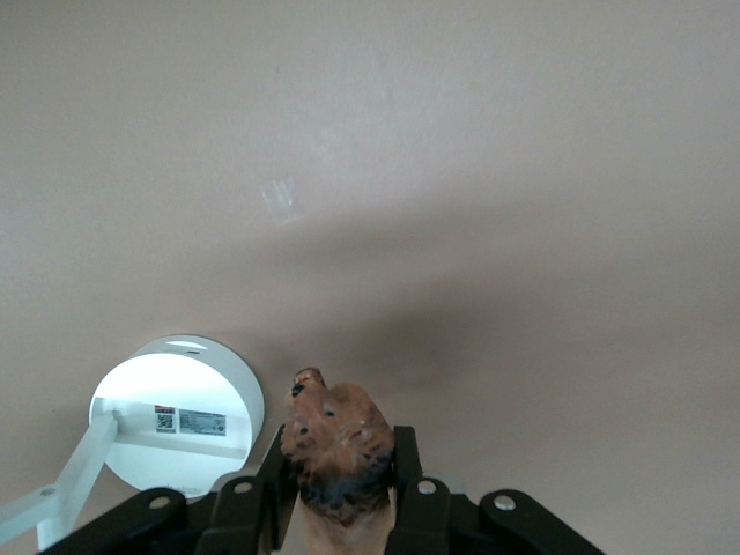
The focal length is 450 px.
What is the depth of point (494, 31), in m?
0.290
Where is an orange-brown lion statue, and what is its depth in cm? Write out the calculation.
Location: (337, 444)
Edge pixels: (289, 461), (392, 461)
Size in pixels = 392 − 289 = 103 px
Physical size ≈ 3.1 cm
Depth = focal length × physical size / size in pixels = 450 × 3.1 / 103 = 13.5 cm
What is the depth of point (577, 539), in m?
0.096
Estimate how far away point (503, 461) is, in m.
0.365
